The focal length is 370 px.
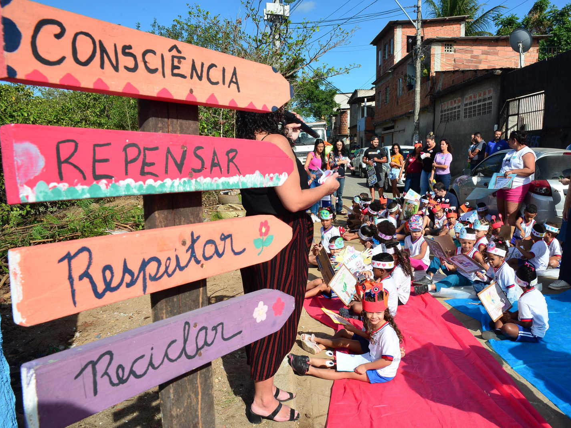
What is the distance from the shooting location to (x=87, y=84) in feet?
3.52

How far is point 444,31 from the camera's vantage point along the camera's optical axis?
2243cm

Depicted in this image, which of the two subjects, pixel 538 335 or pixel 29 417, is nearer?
pixel 29 417

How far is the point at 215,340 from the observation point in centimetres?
138

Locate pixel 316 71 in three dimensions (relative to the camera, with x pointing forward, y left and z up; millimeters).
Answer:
(8729, -749, 3381)

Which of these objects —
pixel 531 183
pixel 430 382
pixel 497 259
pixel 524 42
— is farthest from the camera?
pixel 524 42

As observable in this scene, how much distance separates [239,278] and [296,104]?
14.3 meters

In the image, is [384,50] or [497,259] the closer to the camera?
[497,259]

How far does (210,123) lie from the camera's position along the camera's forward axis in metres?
8.34

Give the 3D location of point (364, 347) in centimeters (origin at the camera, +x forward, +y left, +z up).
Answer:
(328, -71, -119)

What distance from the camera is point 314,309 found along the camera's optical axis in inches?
167

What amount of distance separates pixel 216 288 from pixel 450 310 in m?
2.66

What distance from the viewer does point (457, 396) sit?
105 inches

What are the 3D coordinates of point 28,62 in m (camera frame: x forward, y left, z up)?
(0.96, 0.65, 0.38)

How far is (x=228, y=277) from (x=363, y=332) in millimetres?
1988

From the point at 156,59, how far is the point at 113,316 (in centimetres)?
324

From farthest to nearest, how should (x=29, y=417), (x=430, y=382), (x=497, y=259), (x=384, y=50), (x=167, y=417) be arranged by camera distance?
(x=384, y=50) → (x=497, y=259) → (x=430, y=382) → (x=167, y=417) → (x=29, y=417)

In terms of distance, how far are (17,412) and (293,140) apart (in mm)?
2620

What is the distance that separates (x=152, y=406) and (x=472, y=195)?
6247mm

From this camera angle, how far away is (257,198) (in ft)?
6.25

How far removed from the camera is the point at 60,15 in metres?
1.00

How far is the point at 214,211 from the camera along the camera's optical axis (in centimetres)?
692

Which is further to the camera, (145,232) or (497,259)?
(497,259)
